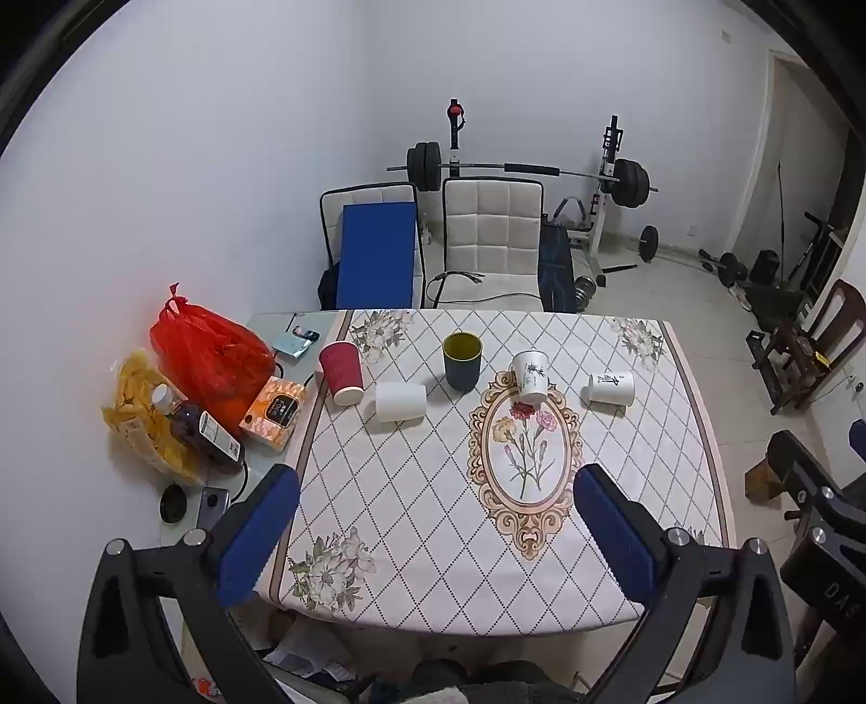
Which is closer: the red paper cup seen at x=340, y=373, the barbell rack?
The red paper cup.
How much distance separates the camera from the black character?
About 0.576 m.
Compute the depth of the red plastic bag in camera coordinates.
About 0.556 m.
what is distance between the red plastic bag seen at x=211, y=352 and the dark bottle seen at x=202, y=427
About 0.167 m.
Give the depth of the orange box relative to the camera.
About 0.601 m.
